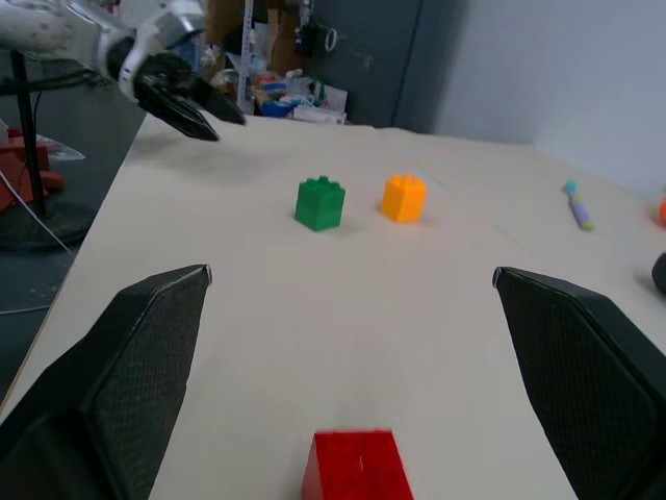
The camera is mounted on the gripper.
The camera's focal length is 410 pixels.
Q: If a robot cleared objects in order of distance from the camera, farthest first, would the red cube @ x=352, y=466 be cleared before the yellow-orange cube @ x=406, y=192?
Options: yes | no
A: no
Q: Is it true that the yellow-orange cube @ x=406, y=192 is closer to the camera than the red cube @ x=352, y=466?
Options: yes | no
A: no
